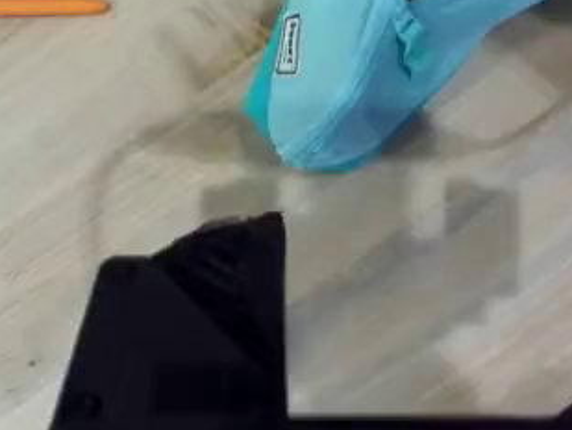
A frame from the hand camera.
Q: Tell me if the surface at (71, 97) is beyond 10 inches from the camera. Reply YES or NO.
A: YES
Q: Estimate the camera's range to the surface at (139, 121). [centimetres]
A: 40.3 centimetres
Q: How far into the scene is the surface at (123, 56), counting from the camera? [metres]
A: 0.400 metres
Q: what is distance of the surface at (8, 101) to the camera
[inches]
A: 15.8 inches
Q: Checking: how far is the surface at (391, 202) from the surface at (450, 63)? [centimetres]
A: 9.4 centimetres
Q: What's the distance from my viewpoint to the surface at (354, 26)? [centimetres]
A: 32.1 centimetres
